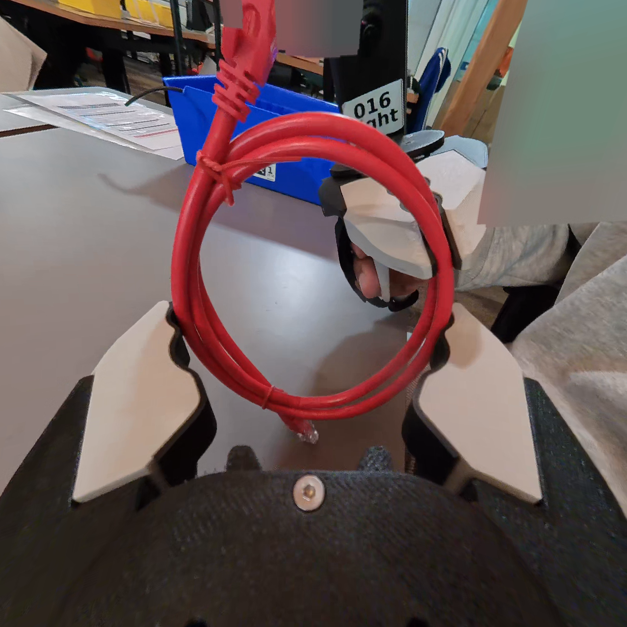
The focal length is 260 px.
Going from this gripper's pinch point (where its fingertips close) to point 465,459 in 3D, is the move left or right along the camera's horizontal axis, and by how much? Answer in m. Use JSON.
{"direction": "right", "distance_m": 0.036}

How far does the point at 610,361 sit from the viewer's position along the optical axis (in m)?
0.182

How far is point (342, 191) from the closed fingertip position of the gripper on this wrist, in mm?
61

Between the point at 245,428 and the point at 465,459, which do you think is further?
the point at 245,428

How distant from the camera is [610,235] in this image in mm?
219

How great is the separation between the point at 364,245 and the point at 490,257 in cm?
22.6

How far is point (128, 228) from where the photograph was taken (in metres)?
0.281

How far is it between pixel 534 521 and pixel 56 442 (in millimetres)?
104

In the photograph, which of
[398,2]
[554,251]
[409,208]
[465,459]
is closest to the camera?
[465,459]

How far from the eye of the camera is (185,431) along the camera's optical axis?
65 mm

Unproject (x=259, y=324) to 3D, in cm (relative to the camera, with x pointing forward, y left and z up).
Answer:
(22.9, 4.7, -0.9)

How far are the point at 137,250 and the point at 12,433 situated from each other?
0.568 feet

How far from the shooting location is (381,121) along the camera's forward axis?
183 mm

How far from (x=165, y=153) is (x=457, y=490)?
0.549 metres

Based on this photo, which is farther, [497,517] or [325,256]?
[325,256]

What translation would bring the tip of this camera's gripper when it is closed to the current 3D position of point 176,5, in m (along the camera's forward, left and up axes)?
(0.642, 0.408, 0.911)

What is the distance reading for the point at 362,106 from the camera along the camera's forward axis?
175mm

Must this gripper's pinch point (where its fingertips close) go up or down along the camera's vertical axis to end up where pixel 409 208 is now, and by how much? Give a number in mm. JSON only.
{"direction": "up", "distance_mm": 25}

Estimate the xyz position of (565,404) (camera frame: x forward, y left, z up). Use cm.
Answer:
(19.2, -18.4, -6.6)

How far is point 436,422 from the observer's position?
0.067 m

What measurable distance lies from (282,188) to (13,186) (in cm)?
31.1

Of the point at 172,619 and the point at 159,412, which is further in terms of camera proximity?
the point at 159,412

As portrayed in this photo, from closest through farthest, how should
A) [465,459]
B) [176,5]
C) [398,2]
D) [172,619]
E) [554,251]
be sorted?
[172,619] < [465,459] < [398,2] < [554,251] < [176,5]

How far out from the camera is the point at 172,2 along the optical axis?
78.5 centimetres

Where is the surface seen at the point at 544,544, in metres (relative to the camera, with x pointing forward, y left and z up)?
(0.047, -0.041, -0.041)

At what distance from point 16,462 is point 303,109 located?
1.972 ft

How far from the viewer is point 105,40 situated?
1.666 m
